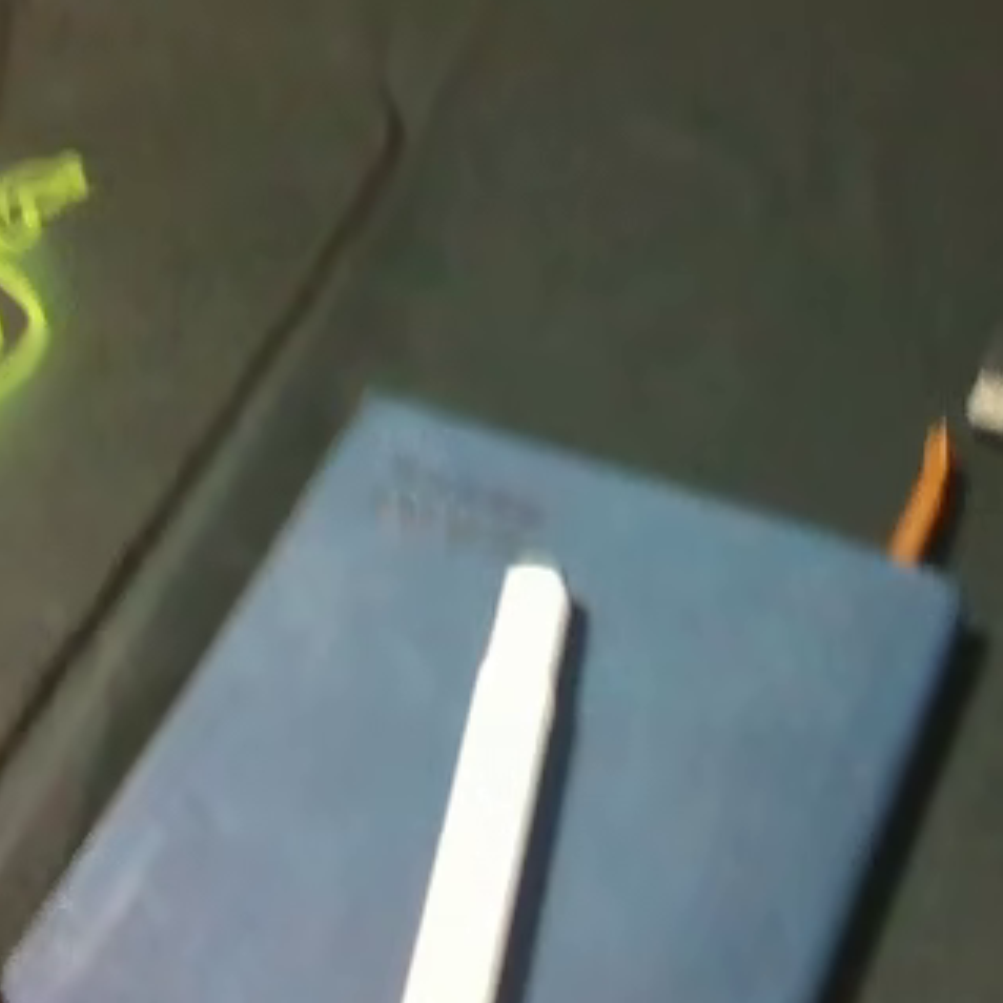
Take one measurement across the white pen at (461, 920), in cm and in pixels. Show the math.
True size ≈ 1.8 cm
Endpoints: (422, 912), (509, 930)
Size in the image = √((509 − 422)² + (930 − 912)²) = 89 px
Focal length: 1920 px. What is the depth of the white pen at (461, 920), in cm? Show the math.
Distance from the camera = focal length × true size / size in the image = 1920 × 1.8 / 89 = 38.8 cm
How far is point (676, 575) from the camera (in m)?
0.444
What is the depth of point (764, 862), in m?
0.402
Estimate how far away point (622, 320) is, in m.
0.515
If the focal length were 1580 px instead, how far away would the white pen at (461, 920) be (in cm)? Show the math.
Distance from the camera = focal length × true size / size in the image = 1580 × 1.8 / 89 = 32.0 cm
